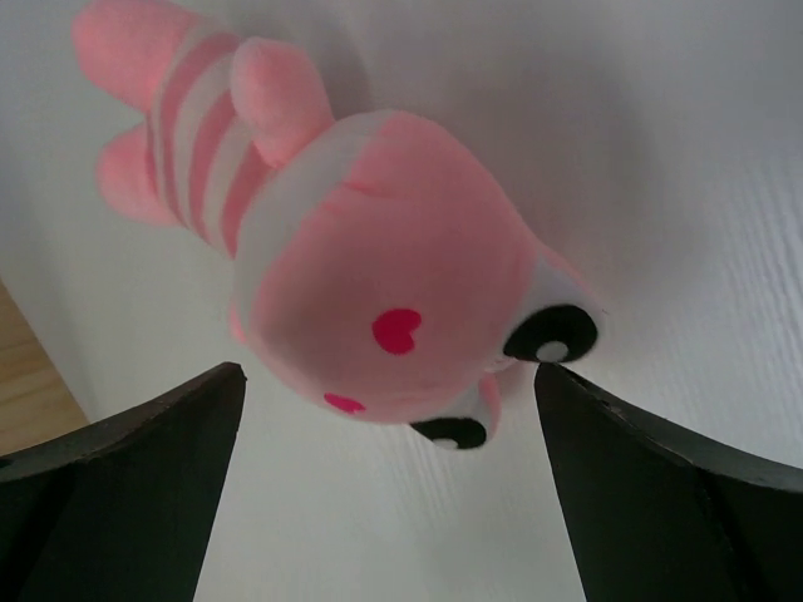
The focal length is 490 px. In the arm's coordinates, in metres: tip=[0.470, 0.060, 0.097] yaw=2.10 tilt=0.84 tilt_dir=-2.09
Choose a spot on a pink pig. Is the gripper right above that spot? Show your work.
Pink pig: at (394, 281)
Spot straight below the gripper: (389, 371)
Error right in the picture ≈ 0.010 m
Error up in the picture ≈ 0.030 m
Picture right, in the arm's axes = (cos(yaw), sin(yaw)) = (cos(2.10), sin(2.10)) = (-0.505, 0.863)
Picture up, in the arm's axes = (-sin(yaw), cos(yaw)) = (-0.863, -0.505)
Move = error right * picture right + error up * picture up = 0.010 * (-0.505, 0.863) + 0.030 * (-0.863, -0.505) = (-0.031, -0.007) m
Goal = tip + move = (0.470, 0.060) + (-0.031, -0.007) = (0.439, 0.053) m
Distance to move = sqrt((-0.031)^2 + (-0.007)^2) = 0.032 m
Lined up (within 0.02 m)? 0.032 >= 0.02, so no
